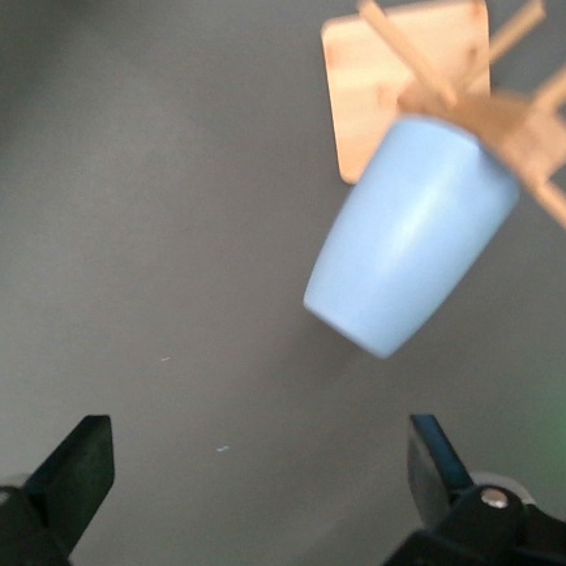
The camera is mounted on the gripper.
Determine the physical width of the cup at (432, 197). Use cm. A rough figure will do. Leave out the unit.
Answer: 7
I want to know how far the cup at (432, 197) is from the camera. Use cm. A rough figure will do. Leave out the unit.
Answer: 23
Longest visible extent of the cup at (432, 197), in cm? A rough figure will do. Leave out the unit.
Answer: 11
